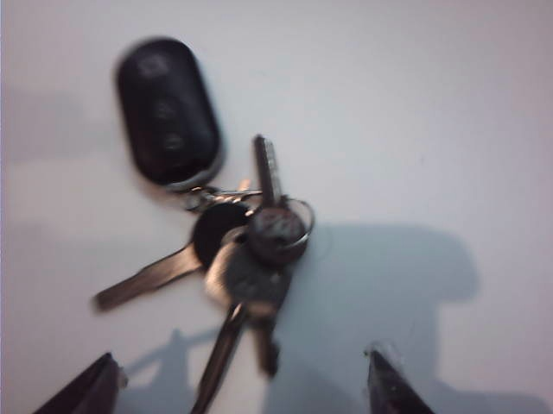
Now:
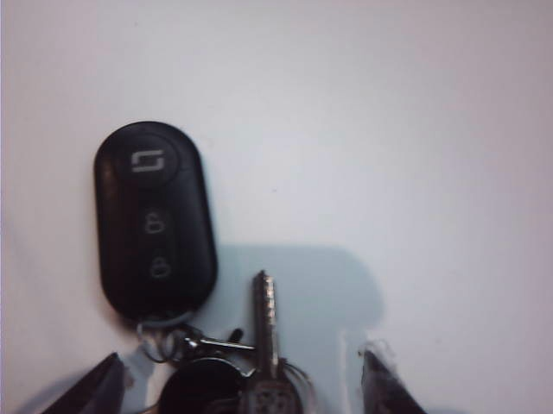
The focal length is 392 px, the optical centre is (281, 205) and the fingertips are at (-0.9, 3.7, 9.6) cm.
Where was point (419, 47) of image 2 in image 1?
out of view
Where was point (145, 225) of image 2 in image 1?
[156, 112]
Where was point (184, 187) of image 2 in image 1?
[182, 80]
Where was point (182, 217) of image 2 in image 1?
[184, 102]
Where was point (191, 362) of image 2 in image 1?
[210, 207]
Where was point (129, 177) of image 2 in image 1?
[138, 80]
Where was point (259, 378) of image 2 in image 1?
[265, 206]
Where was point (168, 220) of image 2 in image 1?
[174, 106]
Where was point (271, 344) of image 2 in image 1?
[271, 183]
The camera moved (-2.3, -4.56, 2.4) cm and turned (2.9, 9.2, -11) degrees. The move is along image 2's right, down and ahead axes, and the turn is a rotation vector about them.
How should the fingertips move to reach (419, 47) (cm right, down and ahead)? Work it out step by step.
In image 1: out of view, so can't triangulate
Depth ≈ 18.2 cm
Right of the camera = (x − centre x) × depth ÷ focal length = (419 − 281) × 18.2 ÷ 392 = 6.4 cm
Down from the camera = (y − centre y) × depth ÷ focal length = (47 − 205) × 18.2 ÷ 392 = -7.3 cm
Offset = (right, down, depth) − fingertips = (6.4, -7.3, 18.2) − (-0.9, 3.7, 9.6) = (7.3, -11.0, 8.6) cm
Is that point where the fingertips would close? no
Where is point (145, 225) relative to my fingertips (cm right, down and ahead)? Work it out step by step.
In image 1: (156, 112)
Lens distortion: small
With the camera's turn undone = (156, 112) rotated by (-2.9, -9.2, 11) degrees = (105, 98)
Disparity in y = 98 − 225 = -127 px
Pixels from centre = 98 − 205 = -107 px
Depth = (focal length × move down − pixels from centre × move ahead) ÷ disparity = (392 × (-4.56) − (-107) × 2.4) ÷ (-127) = (-1787.52 − (-256.8)) ÷ (-127) = -1530.72 ÷ (-127) = 12.1 cm
Right of the camera = (x − centre x) × depth ÷ focal length = (145 − 281) × 12.1 ÷ 392 = -4.2 cm
Down from the camera = (y − centre y) × depth ÷ focal length = (225 − 205) × 12.1 ÷ 392 = 0.6 cm
Offset = (right, down, depth) − fingertips = (-4.2, 0.6, 12.1) − (-0.9, 3.7, 9.6) = (-3.3, -3.1, 2.5) cm
Is that point where the fingertips would close? no
